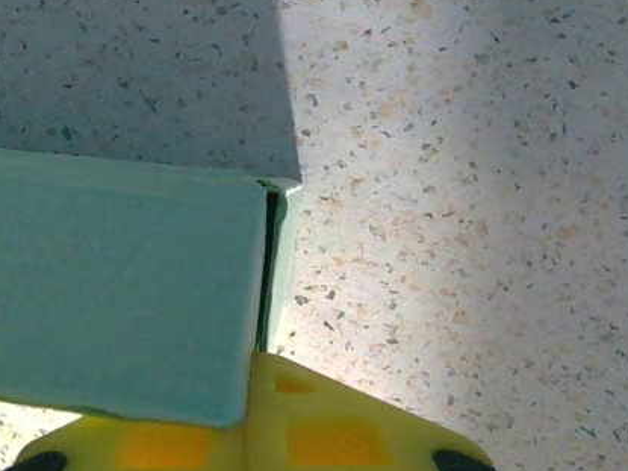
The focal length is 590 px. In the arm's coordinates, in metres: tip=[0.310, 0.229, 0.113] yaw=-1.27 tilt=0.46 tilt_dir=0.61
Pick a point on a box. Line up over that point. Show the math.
Box: pixel (79, 283)
Going straight down, the gripper lands at: (292, 266)
Offset right in the image ~ -0.021 m
Offset up in the image ~ 0.019 m (measured parallel to the ground, though from here the point appears below the landing spot)
Image right, in the arm's axes = (cos(yaw), sin(yaw)) = (cos(-1.27), sin(-1.27)) = (0.296, -0.955)
Image up, in the arm's axes = (-sin(yaw), cos(yaw)) = (0.955, 0.296)
Move = offset right * image right + offset up * image up = -0.021 * (0.296, -0.955) + 0.019 * (0.955, 0.296) = (0.012, 0.026) m
Goal = tip + move = (0.310, 0.229) + (0.012, 0.026) = (0.322, 0.255) m
Length of the move = sqrt(0.012**2 + 0.026**2) = 0.029 m
Lined up before moving (within 0.02 m)? 0.029 >= 0.02, so no
